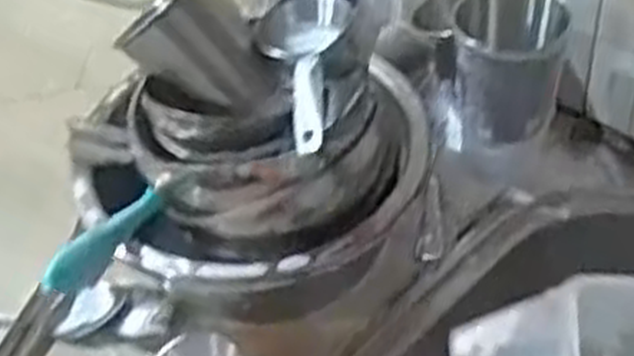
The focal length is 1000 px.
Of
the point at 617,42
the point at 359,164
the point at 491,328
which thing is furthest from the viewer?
the point at 617,42

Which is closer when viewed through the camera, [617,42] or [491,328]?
[491,328]

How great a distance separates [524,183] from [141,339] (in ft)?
0.995

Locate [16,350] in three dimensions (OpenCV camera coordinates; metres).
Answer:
(-0.198, 0.114, 0.661)

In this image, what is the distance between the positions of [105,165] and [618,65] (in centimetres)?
37.0

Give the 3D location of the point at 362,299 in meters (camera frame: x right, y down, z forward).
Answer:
(0.031, 0.084, 0.683)

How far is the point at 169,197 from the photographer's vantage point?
2.033 feet

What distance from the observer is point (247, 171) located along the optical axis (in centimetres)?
57.3

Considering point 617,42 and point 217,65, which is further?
point 617,42

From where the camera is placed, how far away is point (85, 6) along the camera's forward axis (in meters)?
0.958

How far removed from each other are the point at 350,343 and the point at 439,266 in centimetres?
8.9

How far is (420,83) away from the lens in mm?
784

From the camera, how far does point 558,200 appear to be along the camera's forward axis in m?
0.725

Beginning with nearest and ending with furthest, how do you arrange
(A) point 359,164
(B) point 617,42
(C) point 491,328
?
(C) point 491,328, (A) point 359,164, (B) point 617,42

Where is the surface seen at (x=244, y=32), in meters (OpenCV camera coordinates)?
(-0.044, -0.089, 0.611)

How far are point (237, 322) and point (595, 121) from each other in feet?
1.038

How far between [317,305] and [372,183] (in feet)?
0.360

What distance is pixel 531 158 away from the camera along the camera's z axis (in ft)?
2.491

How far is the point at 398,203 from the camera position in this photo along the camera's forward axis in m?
0.628

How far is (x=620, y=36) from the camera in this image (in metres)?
0.703

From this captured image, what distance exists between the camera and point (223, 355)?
0.610 meters

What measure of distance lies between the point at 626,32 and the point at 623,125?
0.076m
